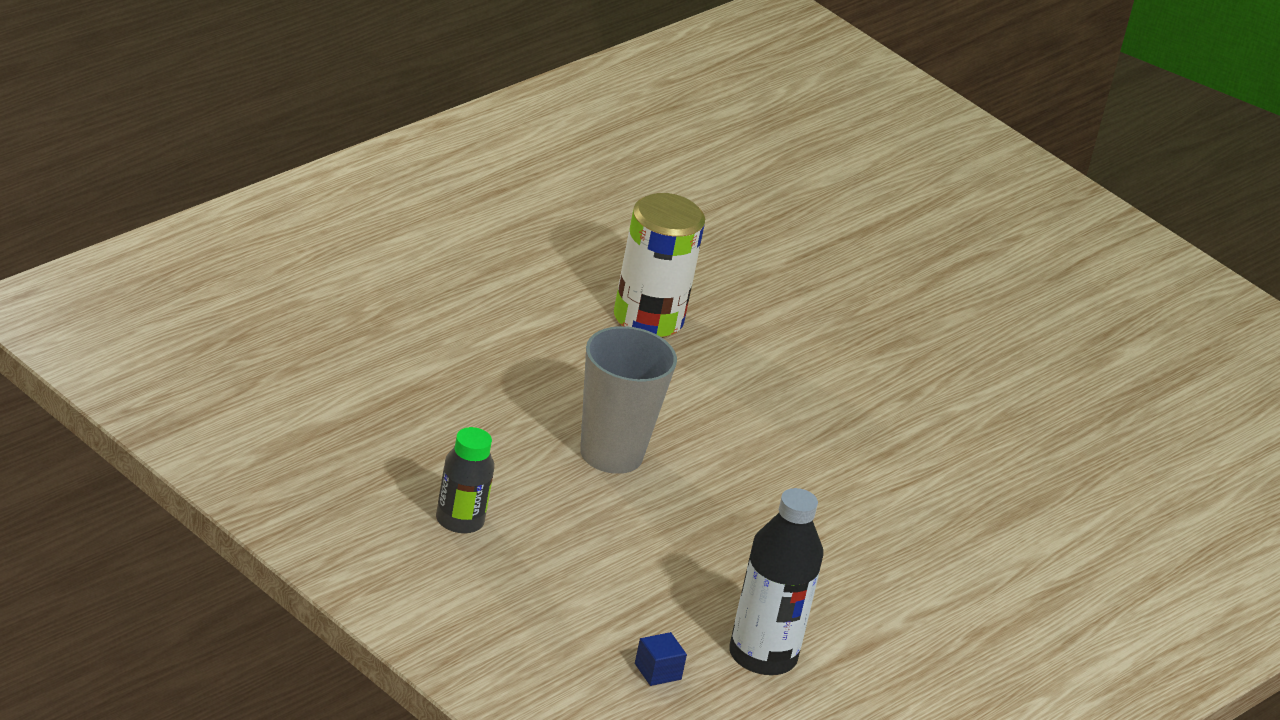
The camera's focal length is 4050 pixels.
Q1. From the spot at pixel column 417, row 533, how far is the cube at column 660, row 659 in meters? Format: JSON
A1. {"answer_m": 0.26}

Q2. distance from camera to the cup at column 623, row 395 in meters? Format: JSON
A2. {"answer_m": 3.47}

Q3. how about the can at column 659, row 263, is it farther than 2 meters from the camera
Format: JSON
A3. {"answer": true}

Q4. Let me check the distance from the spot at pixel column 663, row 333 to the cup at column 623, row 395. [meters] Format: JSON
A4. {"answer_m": 0.24}

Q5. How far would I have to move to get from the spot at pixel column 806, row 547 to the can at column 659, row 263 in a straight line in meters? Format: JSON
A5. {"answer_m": 0.46}

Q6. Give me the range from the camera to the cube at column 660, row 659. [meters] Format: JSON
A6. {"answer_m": 3.30}

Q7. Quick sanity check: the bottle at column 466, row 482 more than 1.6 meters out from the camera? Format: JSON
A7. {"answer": true}

